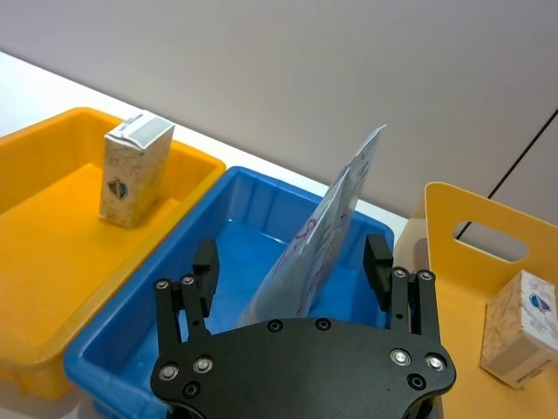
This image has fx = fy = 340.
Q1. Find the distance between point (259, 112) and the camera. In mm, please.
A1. 498

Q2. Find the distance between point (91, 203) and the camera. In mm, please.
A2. 352

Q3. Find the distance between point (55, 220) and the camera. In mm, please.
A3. 325

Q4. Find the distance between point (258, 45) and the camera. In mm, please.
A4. 448

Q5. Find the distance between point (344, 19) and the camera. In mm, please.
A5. 403

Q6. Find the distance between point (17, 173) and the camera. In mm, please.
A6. 318

